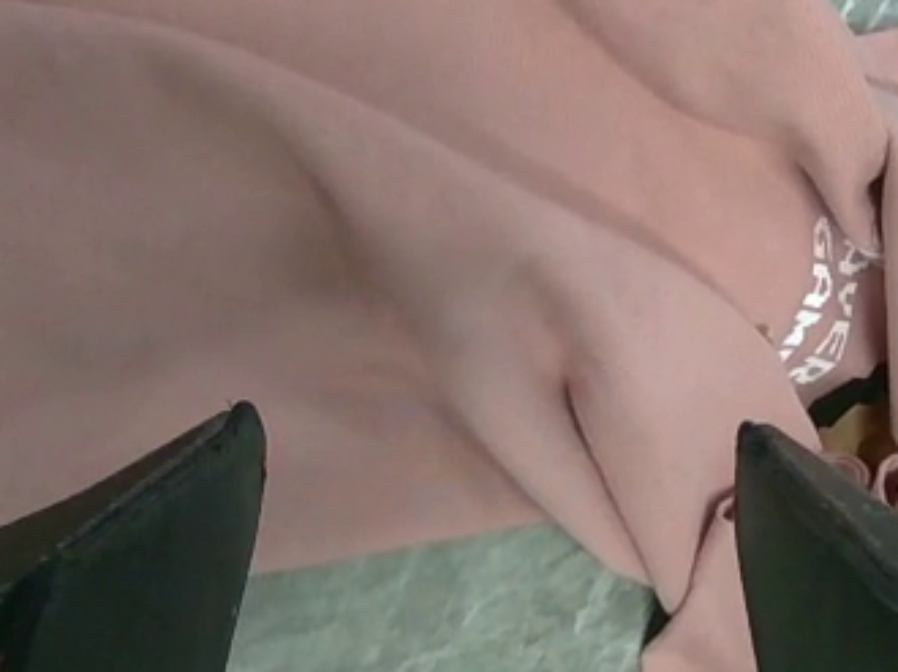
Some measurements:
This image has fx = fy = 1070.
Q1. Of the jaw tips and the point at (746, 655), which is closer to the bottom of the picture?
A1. the point at (746, 655)

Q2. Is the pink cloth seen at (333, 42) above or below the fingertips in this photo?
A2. above

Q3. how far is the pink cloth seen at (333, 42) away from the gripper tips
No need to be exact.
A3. approximately 0.11 metres

